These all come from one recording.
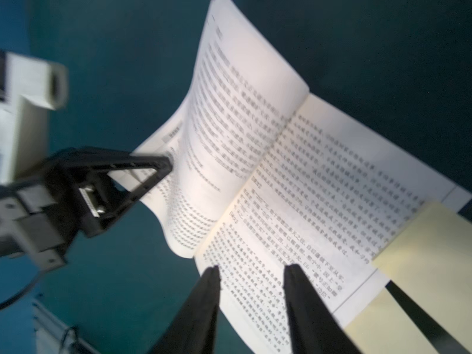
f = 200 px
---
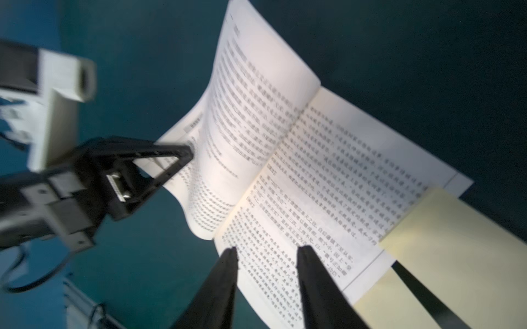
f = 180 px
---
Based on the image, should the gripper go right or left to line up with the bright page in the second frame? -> right
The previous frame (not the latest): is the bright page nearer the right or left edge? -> right
